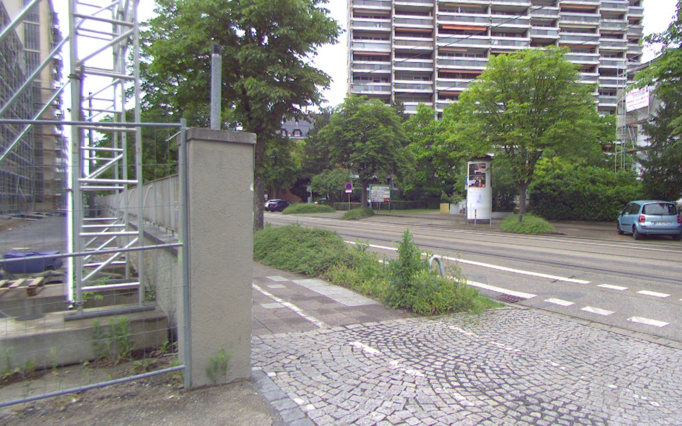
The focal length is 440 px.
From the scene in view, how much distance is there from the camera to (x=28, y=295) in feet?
18.4

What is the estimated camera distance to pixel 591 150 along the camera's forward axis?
1926 inches

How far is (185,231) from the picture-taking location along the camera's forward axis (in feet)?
11.4

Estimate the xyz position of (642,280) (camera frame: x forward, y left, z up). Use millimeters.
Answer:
(8187, -5869, -1262)

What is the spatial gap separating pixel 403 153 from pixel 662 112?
22322 millimetres

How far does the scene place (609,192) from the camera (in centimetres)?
2494

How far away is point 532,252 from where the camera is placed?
1233 centimetres

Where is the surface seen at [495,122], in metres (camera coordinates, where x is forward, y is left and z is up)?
(25.97, -9.27, 5.21)

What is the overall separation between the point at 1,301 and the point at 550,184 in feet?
96.8

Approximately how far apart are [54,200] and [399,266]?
15.6 feet

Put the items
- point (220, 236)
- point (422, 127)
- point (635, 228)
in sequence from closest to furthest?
1. point (220, 236)
2. point (635, 228)
3. point (422, 127)

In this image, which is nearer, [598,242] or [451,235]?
[598,242]

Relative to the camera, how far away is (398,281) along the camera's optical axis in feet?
22.3

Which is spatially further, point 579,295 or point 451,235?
point 451,235

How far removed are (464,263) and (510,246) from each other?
383 centimetres

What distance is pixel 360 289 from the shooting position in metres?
7.84

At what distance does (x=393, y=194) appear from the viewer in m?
56.2

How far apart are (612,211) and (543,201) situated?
457cm

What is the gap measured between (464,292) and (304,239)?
5.09 meters

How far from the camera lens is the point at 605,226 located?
22.4m

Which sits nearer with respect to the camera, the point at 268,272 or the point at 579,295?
the point at 579,295

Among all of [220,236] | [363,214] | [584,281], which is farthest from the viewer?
[363,214]

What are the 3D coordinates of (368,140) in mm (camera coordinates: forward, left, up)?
(37986, -2406, 5975)
